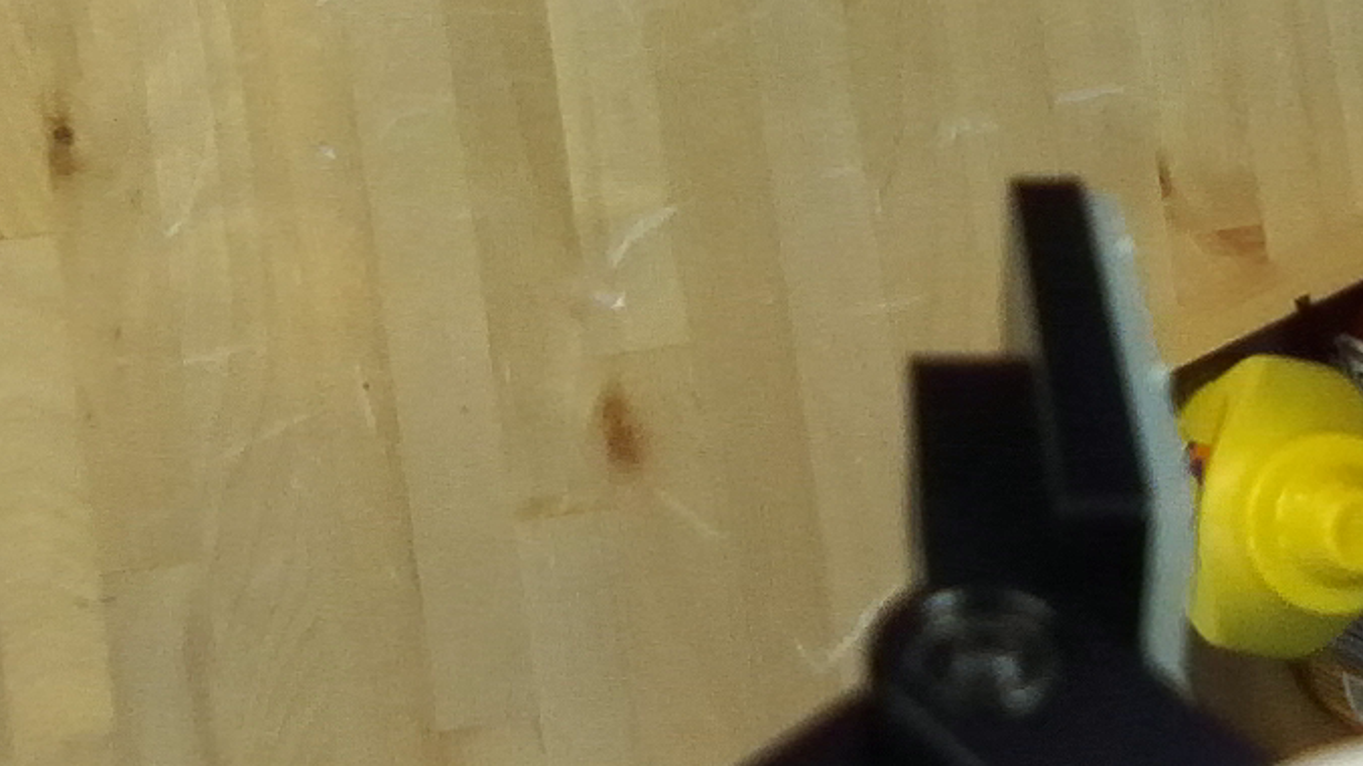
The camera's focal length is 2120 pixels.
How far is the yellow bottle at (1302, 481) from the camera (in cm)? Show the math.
Physical span ≈ 6.7 cm
Opposite edges: (1296, 359), (1312, 651)
Span in the image = √((1312 - 1296)² + (651 - 359)²) = 292 px
Depth = focal length × physical span / span in the image = 2120 × 6.7 / 292 = 48.6 cm
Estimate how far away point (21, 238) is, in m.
0.584
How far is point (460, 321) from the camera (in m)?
0.593
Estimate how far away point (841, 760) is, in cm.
11.6
